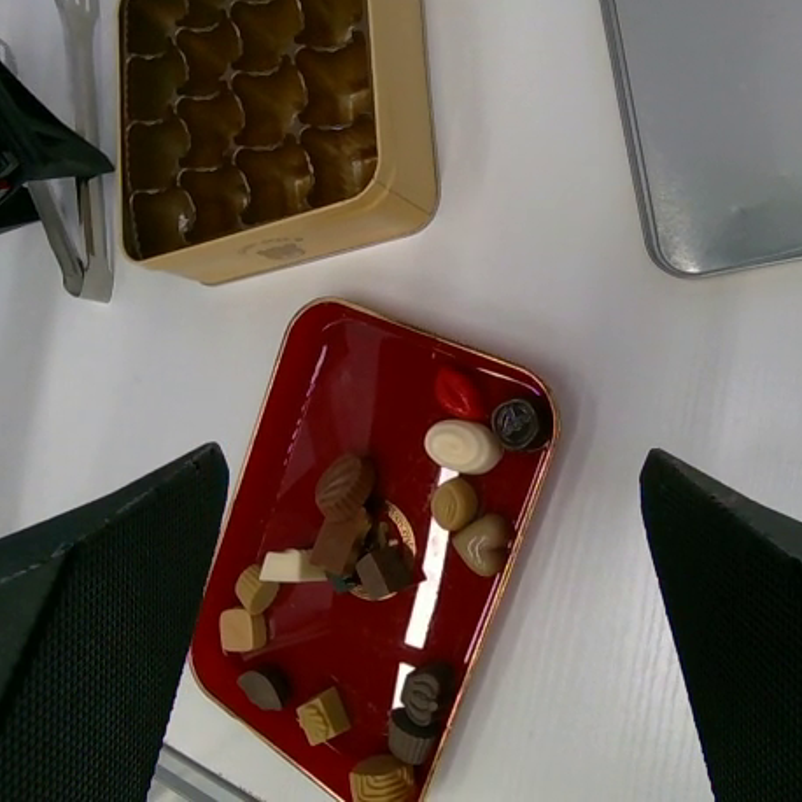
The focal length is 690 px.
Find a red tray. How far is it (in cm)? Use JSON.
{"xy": [354, 377], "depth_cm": 38.0}
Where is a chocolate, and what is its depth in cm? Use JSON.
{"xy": [263, 687], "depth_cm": 37.7}
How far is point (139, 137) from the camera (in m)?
0.405
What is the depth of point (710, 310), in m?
0.301
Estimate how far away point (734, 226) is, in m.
0.297
